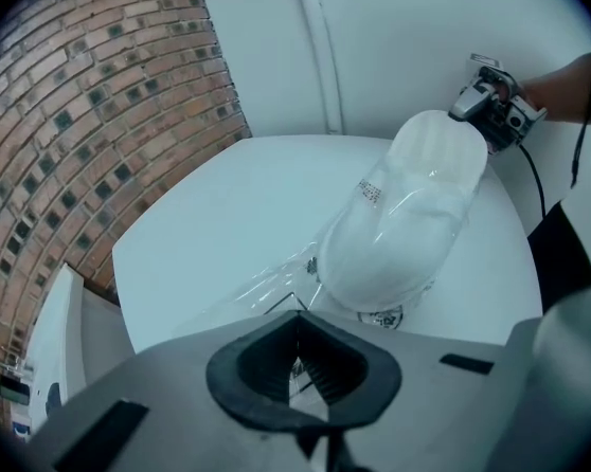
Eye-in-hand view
camera to the point at <358, 152> distance pls
Answer in mm. Leave out the unit. 302
Measure the straight-line distance from the point at <168, 328> to the point at <301, 207>. Answer in mm. Leave out the unit. 226
What's the depth to the point at <311, 264> in mm? Leave out the unit. 161
I'd like the distance from the camera to the point at <286, 100>. Answer in mm. Leave out the unit. 447
I'd like to know which is nearer the camera: the point at <253, 228> or the point at <310, 364>. point at <310, 364>
